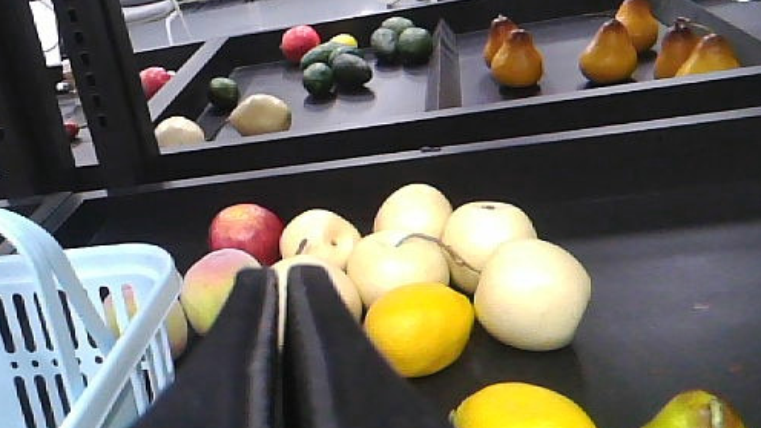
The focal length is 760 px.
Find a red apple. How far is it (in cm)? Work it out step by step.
Position in the image: (301, 37)
Edges: (284, 53), (312, 27)
Apparent span = √((312 − 284)² + (53 − 27)²) = 38 px
Real span ≈ 7.9 cm
Depth = focal length × real span ÷ apparent span = 760 × 7.9 ÷ 38 = 158.0 cm
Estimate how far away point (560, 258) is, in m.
0.556
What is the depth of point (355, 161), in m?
0.817
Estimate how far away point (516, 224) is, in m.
0.630
